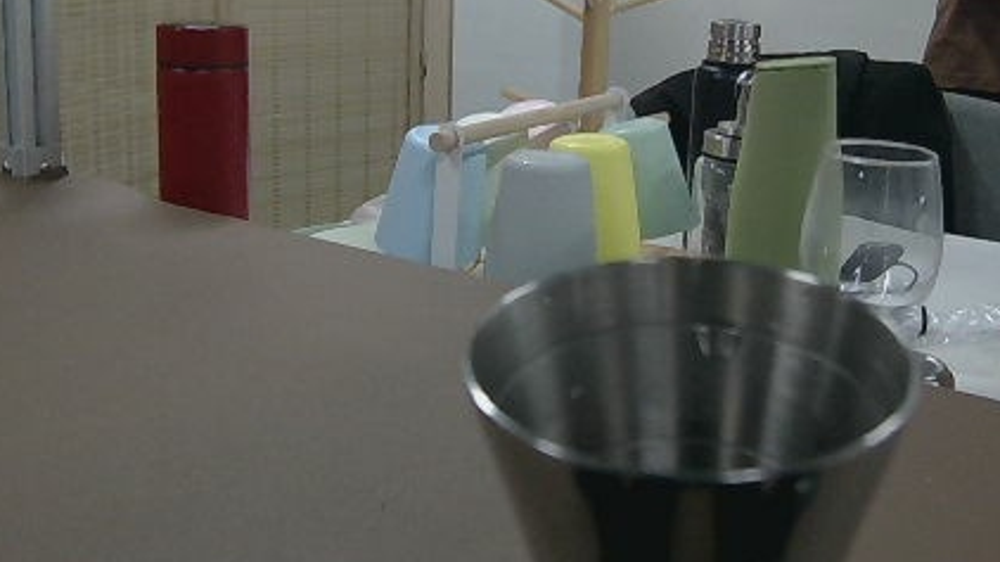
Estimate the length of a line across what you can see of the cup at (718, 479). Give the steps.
True size ≈ 3.6 cm
Endpoints: (503, 479), (877, 479)
Size in pixels = 877 − 503 = 374 px
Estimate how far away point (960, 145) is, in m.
1.31
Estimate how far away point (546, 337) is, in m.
0.13
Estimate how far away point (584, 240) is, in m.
0.70
